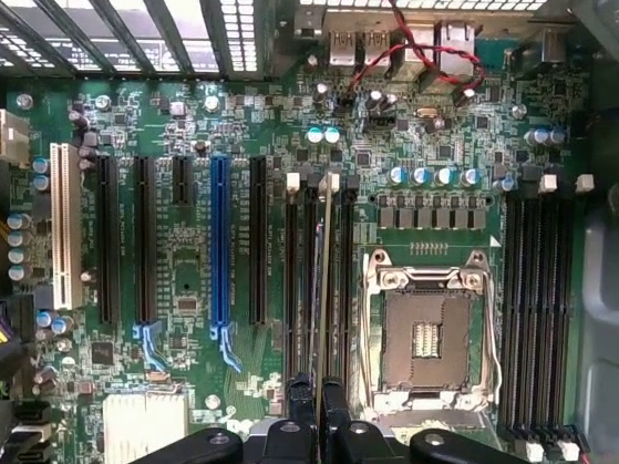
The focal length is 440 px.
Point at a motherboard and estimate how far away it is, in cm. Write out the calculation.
Position in the image: (219, 238)
Edges: (11, 278), (580, 236)
Apparent size = sqrt((580 - 11)^2 + (278 - 236)^2) = 571 px
Physical size ≈ 31.4 cm
Depth = focal length * physical size / apparent size = 440 * 31.4 / 571 = 24.2 cm
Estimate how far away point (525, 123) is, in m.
0.241
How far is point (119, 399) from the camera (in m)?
0.232
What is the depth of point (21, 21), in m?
0.174
